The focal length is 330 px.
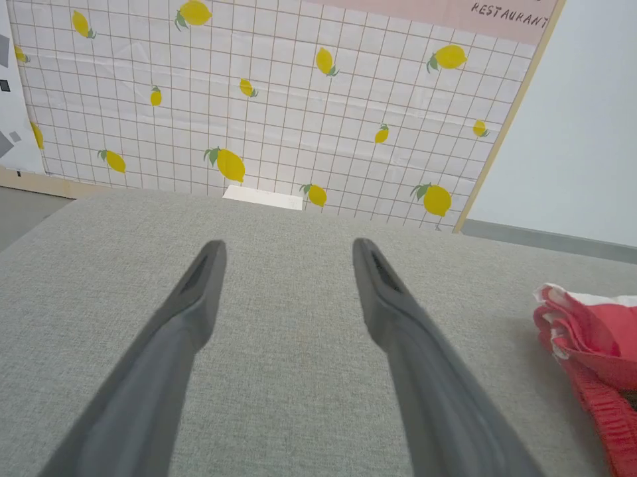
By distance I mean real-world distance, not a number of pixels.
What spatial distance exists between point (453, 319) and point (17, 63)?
1.104 meters

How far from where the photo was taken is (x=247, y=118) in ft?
2.665

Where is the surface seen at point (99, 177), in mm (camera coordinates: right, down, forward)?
(-662, -185, 894)

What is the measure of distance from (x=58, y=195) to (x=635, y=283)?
1333 millimetres

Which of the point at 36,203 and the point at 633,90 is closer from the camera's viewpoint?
the point at 36,203

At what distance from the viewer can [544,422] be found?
0.752 ft

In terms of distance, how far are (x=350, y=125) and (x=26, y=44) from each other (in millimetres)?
843

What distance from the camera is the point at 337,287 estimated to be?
0.297 m

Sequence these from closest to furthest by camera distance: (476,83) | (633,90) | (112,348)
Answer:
(112,348) → (476,83) → (633,90)

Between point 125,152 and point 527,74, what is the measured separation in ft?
3.431

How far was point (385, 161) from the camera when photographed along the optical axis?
0.890m

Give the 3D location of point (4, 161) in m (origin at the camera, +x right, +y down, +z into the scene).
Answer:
(-0.969, -0.238, 0.851)

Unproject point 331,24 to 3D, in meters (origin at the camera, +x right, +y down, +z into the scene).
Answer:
(0.030, -0.481, 0.708)

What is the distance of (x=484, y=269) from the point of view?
380mm

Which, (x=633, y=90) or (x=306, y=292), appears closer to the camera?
(x=306, y=292)

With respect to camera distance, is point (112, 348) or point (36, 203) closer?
point (112, 348)

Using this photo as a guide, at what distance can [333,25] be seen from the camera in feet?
2.327

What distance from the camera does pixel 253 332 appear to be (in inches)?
9.46

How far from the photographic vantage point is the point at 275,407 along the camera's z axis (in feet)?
0.650

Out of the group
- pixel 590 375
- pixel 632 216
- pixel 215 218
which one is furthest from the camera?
pixel 632 216

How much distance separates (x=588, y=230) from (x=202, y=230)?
1386 mm

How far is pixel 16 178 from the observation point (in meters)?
0.887

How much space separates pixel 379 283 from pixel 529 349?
255mm
